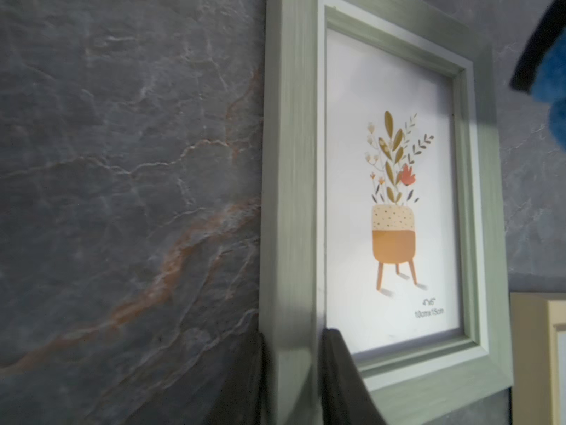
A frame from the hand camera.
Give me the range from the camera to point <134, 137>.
Close to 0.087 metres.
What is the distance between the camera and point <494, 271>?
Roughly 0.152 metres.
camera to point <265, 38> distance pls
Roughly 0.108 metres from the viewpoint.
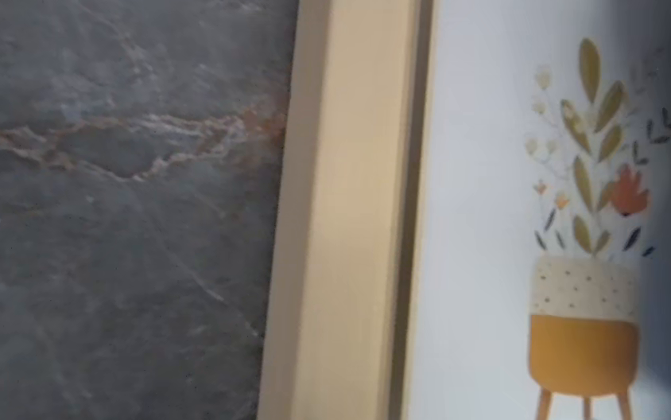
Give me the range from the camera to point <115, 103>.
Close to 0.098 metres.
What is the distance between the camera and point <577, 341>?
Roughly 0.124 metres.
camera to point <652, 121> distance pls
Roughly 0.136 metres from the viewpoint.
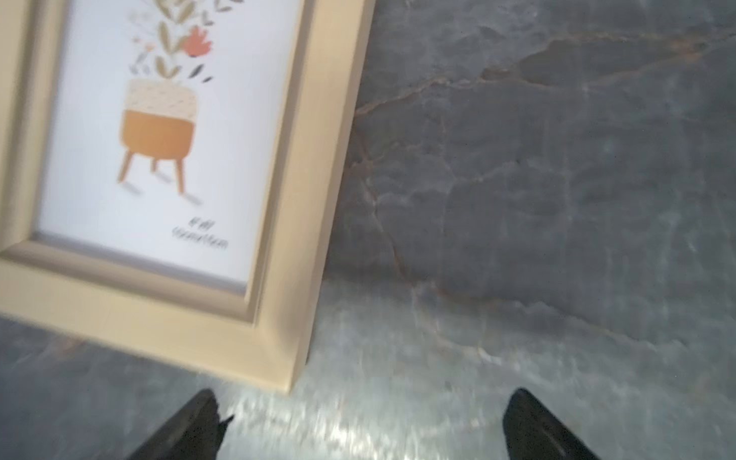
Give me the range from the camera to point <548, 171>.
Close to 0.131 metres.
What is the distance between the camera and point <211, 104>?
Roughly 0.127 metres.
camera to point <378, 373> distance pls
Roughly 0.138 metres from the viewpoint.
